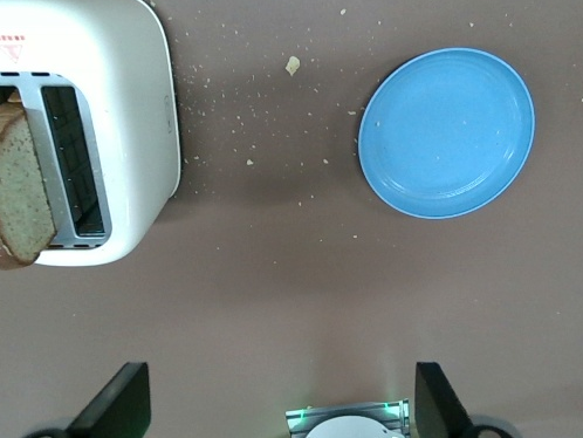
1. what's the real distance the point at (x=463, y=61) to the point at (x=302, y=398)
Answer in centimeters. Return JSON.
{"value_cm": 54}
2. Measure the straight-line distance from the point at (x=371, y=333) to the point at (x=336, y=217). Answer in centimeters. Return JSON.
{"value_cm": 20}
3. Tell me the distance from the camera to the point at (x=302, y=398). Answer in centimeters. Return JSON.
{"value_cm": 71}
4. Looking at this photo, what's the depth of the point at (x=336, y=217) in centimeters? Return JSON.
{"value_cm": 57}
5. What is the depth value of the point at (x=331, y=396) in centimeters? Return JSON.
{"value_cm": 71}
